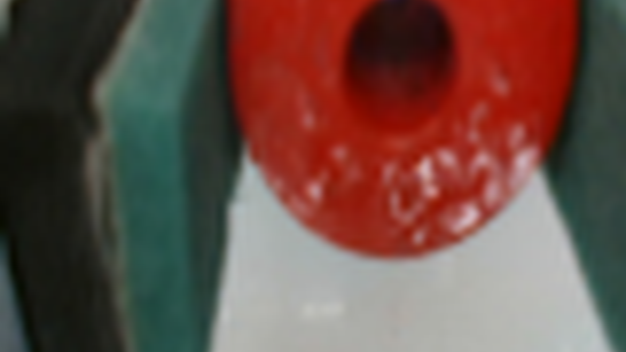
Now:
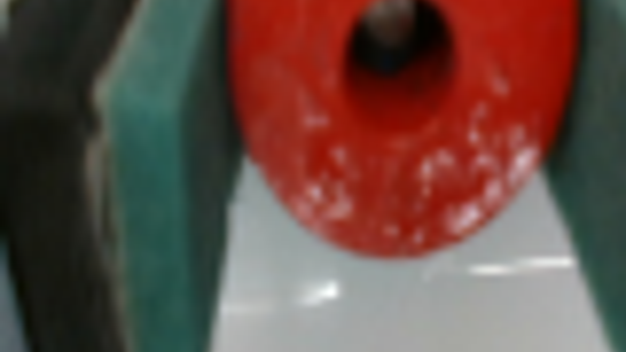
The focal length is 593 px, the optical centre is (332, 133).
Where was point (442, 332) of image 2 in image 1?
[463, 339]
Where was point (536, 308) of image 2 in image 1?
[555, 314]
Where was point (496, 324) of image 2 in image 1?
[517, 330]
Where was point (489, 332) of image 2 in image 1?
[509, 338]
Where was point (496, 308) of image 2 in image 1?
[517, 315]
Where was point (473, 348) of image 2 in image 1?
out of view
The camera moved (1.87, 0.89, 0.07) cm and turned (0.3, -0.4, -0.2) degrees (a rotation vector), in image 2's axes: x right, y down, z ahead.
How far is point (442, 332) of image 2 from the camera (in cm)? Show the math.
Match in image 1: (463, 339)
Lens distortion: too large to triangulate
Depth ≈ 40.2 cm
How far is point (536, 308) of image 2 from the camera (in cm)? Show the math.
Match in image 1: (555, 314)
Lens distortion: too large to triangulate
Depth ≈ 40.1 cm
